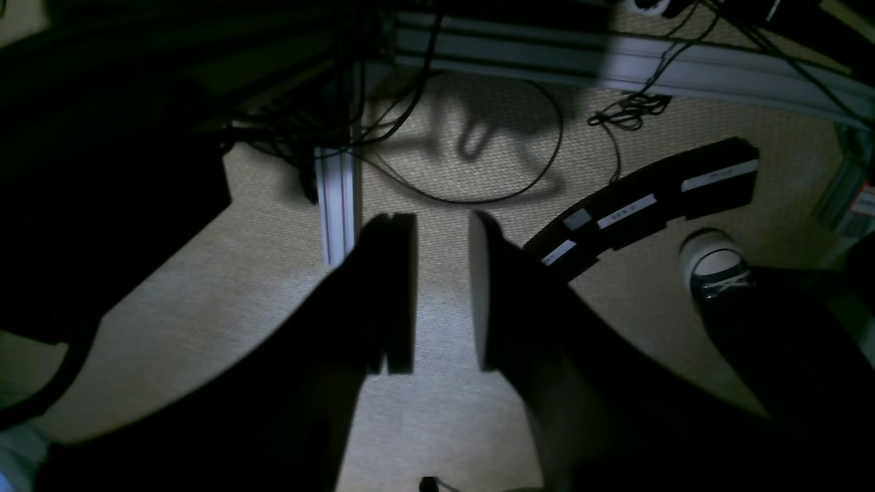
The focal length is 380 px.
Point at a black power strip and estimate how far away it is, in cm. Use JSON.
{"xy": [649, 201], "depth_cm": 60.8}
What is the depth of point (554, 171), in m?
0.703
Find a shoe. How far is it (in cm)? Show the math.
Pixel: (714, 263)
Edge pixels: (704, 230), (722, 295)
Apparent span = sqrt((722 - 704)^2 + (295 - 230)^2) = 67 px
Actual span ≈ 12.8 cm
Depth = focal length * actual span / apparent span = 380 * 12.8 / 67 = 72.6 cm
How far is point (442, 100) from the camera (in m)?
0.639
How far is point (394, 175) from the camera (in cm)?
71.2
